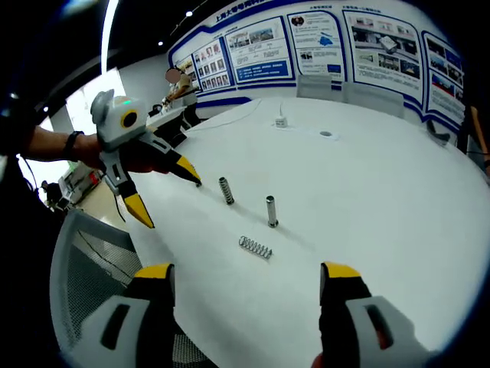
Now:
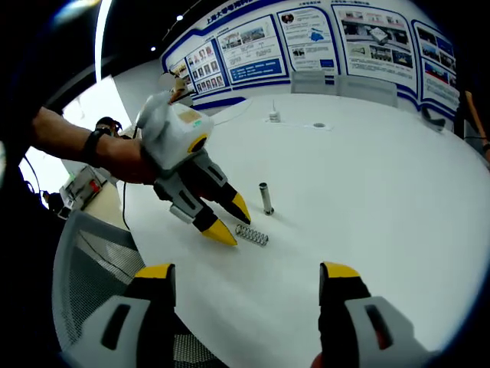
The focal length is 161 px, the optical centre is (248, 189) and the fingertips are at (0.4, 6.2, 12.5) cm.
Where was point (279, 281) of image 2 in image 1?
[282, 294]
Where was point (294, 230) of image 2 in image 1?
[298, 244]
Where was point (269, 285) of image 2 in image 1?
[271, 297]
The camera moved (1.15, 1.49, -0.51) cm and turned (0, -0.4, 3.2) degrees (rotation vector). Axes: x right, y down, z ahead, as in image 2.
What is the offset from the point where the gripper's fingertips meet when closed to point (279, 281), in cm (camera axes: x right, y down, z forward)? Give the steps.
Same point in image 1: (282, 294)
Lens distortion: too large to triangulate
Depth by eye ≈ 17.4 cm
Right of the camera ≈ 3.9 cm
Down from the camera ≈ 11.4 cm
From the fingertips = (right, down, depth) - fingertips = (3.9, 11.4, 17.4) - (0.4, 6.2, 12.5) = (3.5, 5.2, 4.9) cm
Would closing now pinch that exact spot? no
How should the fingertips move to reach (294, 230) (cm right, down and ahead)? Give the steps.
Same point in image 1: (298, 244)
Lens distortion: too large to triangulate
Depth by eye ≈ 22.5 cm
Right of the camera ≈ 6.8 cm
Down from the camera ≈ 5.9 cm
From the fingertips = (right, down, depth) - fingertips = (6.8, 5.9, 22.5) - (0.4, 6.2, 12.5) = (6.4, -0.3, 10.0) cm
Would closing now pinch that exact spot? no
